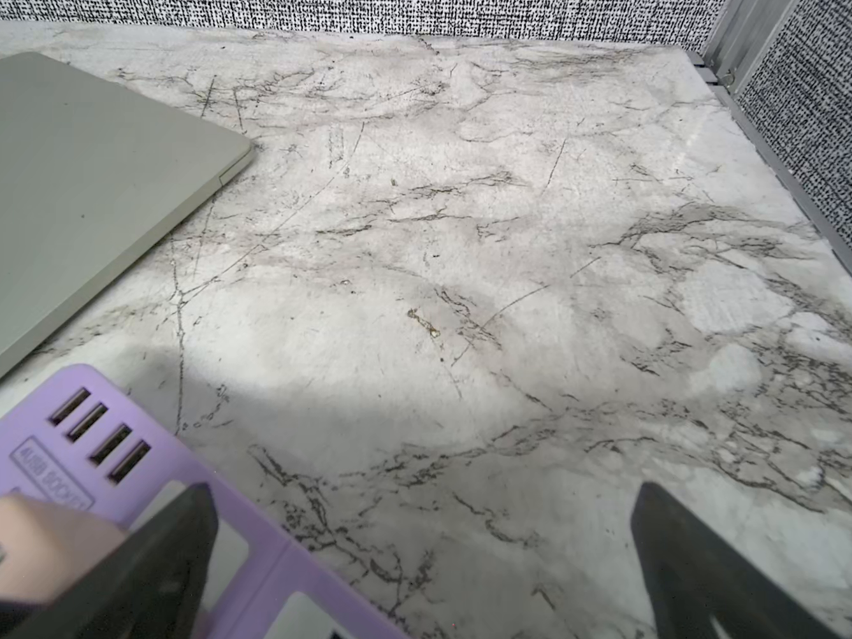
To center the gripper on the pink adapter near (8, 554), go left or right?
left

